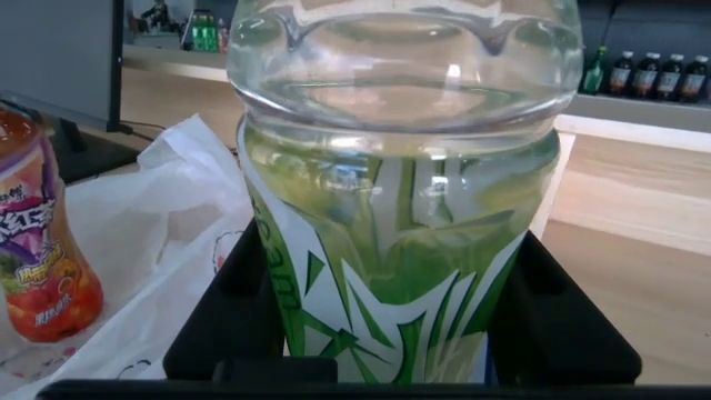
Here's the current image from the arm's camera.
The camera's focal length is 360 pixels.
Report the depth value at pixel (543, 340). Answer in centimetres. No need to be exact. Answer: about 7 centimetres
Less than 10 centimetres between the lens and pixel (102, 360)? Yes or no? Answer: no
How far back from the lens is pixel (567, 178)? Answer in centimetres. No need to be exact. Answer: about 48 centimetres
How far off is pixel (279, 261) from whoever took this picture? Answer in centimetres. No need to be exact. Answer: about 8 centimetres
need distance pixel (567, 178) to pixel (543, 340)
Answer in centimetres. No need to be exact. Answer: about 49 centimetres
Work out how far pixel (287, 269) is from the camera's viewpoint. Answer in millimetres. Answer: about 79 millimetres
